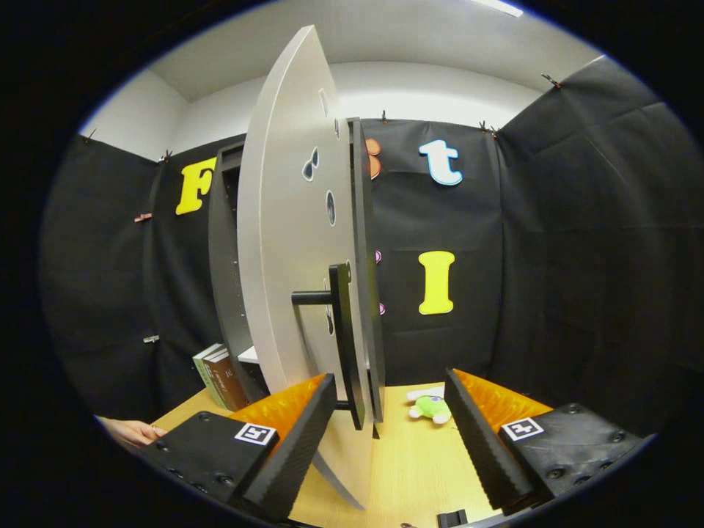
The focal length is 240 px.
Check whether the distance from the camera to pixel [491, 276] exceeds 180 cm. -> no
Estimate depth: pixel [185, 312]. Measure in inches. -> 36.3
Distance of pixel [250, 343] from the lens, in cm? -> 60.8
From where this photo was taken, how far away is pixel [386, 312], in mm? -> 1048
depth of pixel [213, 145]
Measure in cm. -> 89.2
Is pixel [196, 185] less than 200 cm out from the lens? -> yes
